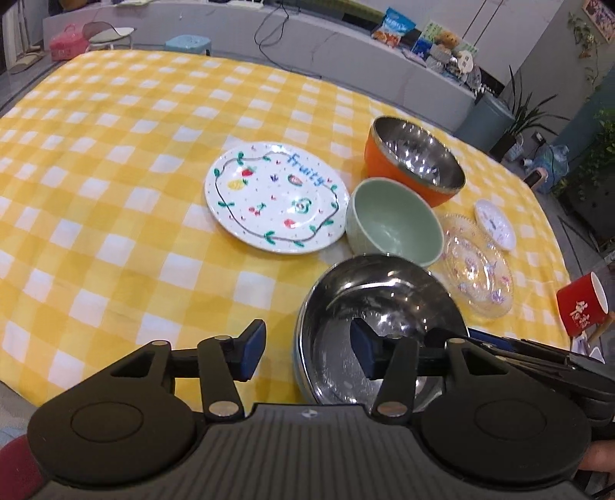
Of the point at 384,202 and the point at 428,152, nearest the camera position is the point at 384,202.
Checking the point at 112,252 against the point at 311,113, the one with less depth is the point at 112,252.
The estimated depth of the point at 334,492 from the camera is 36 mm.
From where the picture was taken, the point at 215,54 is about 1274 mm away.
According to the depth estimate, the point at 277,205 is 274 mm from the camera.
